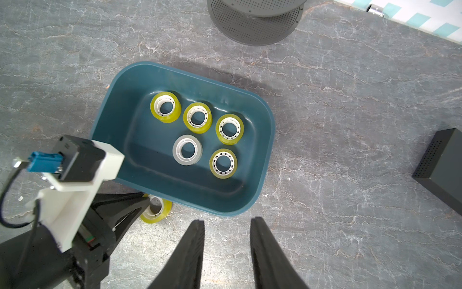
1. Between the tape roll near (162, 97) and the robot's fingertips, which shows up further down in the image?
The robot's fingertips
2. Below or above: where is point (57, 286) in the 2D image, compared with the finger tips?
Below
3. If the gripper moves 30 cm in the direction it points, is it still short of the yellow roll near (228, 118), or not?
No
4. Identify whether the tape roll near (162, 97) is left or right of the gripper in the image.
Left
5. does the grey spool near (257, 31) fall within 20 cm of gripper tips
No
